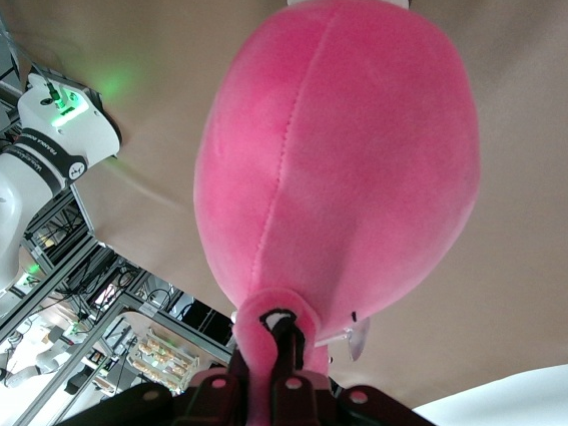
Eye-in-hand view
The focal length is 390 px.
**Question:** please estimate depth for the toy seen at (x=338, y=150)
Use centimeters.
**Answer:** Roughly 14.6 cm from the viewpoint.

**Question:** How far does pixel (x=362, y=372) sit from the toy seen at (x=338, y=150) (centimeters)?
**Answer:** Just about 117.7 cm.

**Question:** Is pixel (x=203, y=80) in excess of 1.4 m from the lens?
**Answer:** Nope.

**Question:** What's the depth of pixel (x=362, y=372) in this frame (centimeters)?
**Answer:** 118.0 cm.

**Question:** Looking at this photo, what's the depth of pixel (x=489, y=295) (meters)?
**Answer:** About 0.628 m from the camera.

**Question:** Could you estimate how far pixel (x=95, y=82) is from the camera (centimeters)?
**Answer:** 72.7 cm from the camera.

